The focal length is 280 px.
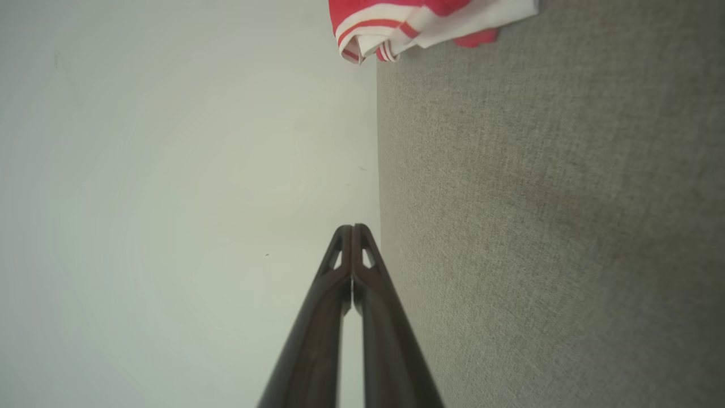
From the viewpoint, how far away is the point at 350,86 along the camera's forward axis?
499 millimetres

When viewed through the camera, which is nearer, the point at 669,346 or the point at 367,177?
the point at 669,346

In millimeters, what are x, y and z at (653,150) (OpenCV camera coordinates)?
(83, -22, 75)

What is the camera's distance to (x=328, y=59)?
0.475 metres

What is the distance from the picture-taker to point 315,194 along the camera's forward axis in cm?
56.9

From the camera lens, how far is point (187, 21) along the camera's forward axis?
425 millimetres

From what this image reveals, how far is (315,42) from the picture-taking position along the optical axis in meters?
0.461

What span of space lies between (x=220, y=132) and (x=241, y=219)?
16.7 cm

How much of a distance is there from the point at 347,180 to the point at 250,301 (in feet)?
1.135

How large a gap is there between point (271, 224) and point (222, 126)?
0.658 feet

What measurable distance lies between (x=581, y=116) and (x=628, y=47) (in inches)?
0.89

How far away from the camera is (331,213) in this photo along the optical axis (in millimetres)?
593

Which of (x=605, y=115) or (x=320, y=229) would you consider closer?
(x=605, y=115)

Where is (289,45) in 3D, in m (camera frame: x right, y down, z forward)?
(-0.119, -0.303, 0.457)

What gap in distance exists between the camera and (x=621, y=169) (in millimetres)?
85

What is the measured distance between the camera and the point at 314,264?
62.4 centimetres

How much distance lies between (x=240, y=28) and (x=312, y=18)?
117 millimetres

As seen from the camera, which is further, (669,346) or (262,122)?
(262,122)

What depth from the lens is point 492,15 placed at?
0.386 ft

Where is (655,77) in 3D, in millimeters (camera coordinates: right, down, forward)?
(81, -41, 72)

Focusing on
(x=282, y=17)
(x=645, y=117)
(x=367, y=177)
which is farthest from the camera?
(x=367, y=177)

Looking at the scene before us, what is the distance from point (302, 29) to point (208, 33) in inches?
5.89

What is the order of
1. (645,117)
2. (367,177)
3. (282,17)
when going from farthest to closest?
(367,177) > (282,17) > (645,117)
